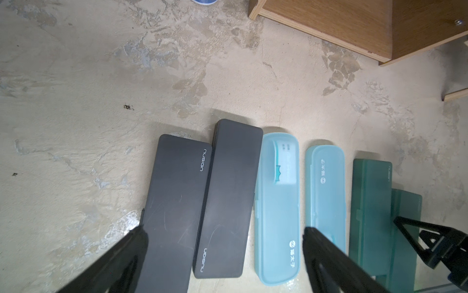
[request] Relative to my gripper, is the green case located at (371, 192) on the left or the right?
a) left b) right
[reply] b) right
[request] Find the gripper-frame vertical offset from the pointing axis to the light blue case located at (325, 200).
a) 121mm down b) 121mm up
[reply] a) 121mm down
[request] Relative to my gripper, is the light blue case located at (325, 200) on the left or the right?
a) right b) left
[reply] a) right
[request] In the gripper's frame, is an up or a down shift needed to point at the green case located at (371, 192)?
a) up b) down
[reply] b) down
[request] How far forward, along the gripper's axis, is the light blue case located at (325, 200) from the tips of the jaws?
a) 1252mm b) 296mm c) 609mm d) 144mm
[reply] d) 144mm
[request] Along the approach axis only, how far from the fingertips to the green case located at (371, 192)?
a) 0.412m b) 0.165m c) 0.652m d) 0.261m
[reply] b) 0.165m
